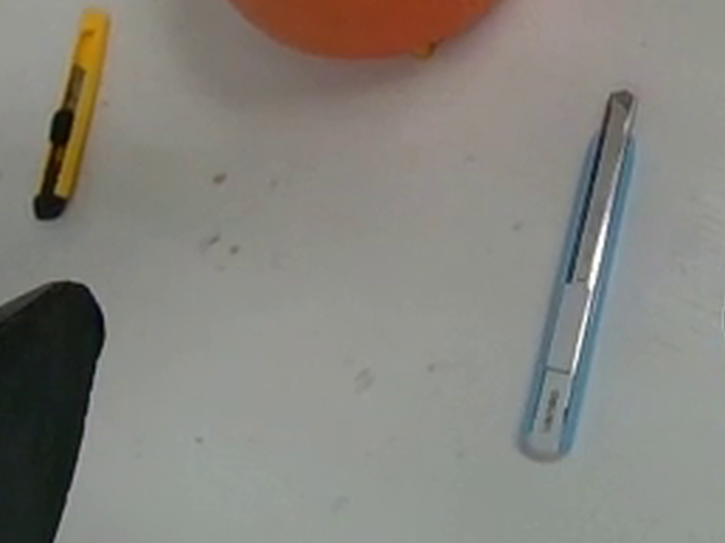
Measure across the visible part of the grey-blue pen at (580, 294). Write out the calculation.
Physical size ≈ 14.4 cm
Edges: (543, 460), (627, 93)
Size in pixels = √((627 − 543)² + (460 − 93)²) = 376 px
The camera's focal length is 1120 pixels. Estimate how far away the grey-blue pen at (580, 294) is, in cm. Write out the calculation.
Depth = focal length × physical size / size in pixels = 1120 × 14.4 / 376 = 42.9 cm
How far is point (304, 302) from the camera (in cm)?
43.9
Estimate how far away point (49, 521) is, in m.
0.13
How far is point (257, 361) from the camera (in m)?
0.43
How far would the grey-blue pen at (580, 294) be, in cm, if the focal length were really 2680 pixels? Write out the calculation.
Depth = focal length × physical size / size in pixels = 2680 × 14.4 / 376 = 102.6 cm
